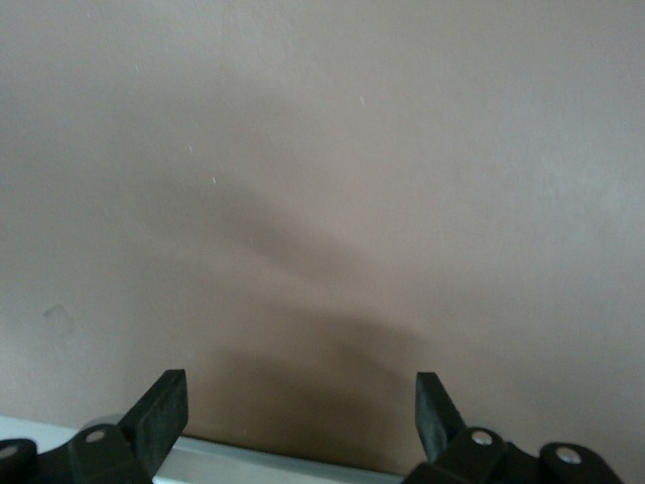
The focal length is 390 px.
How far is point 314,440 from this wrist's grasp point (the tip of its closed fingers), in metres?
0.170

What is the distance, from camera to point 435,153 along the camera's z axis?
0.241 meters

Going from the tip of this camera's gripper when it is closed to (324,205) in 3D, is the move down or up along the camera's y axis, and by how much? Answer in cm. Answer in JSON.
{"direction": "up", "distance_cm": 8.9}

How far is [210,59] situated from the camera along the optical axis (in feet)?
0.793

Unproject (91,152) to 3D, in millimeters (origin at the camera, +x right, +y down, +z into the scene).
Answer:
(-161, -64, 266)

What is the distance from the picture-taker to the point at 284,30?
0.233m

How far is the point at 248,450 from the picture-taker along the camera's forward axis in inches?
12.48

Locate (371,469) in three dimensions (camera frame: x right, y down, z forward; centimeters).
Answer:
(3.6, 17.8, 31.0)

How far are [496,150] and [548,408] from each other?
0.613 ft

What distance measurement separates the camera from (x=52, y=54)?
25.2cm

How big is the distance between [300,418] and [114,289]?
17.3 centimetres

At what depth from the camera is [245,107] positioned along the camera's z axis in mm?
247

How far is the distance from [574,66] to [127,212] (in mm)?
297

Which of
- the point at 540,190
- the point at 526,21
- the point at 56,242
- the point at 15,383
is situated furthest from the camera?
the point at 15,383

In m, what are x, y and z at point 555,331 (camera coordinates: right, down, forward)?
(0.155, 0.057, 0.261)

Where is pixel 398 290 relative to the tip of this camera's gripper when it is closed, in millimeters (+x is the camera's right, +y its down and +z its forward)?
(60, -32, 102)

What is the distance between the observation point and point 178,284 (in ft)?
0.934

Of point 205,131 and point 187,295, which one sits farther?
point 187,295

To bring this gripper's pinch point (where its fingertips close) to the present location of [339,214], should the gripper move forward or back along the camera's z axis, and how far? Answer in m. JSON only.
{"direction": "forward", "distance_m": 0.093}

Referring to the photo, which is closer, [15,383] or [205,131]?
[205,131]

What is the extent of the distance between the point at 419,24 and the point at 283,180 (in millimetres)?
122

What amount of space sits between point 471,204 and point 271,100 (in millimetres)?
141

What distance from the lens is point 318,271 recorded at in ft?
0.884

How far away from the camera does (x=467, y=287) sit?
10.24 inches

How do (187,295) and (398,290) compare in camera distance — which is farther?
(187,295)

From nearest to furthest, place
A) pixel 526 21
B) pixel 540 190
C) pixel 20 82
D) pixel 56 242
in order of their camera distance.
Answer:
1. pixel 526 21
2. pixel 540 190
3. pixel 20 82
4. pixel 56 242

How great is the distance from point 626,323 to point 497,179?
0.130 metres
